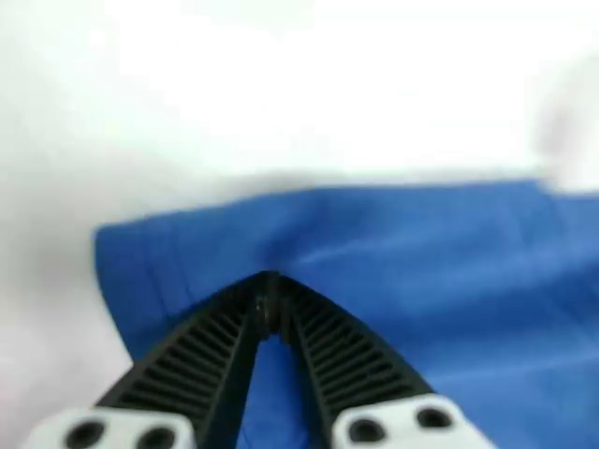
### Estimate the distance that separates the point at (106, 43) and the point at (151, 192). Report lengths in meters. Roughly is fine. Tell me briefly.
Roughly 0.04 meters in a straight line.

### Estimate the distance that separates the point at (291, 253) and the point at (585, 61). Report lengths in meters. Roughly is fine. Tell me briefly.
Roughly 0.09 meters in a straight line.

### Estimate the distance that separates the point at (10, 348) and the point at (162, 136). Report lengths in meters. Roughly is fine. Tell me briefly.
Roughly 0.09 meters in a straight line.

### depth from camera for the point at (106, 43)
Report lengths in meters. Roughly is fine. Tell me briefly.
It's 0.11 meters away.

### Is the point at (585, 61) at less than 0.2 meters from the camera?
Yes

